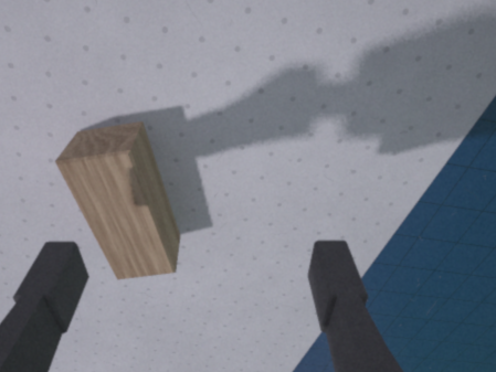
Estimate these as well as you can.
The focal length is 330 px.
Check the distance from my fingertips to the block. Answer in a sentence. I'd put it at 0.043 metres.
Is point (273, 216) less than 0.2 metres from where the fingers end? (Y/N) Y.
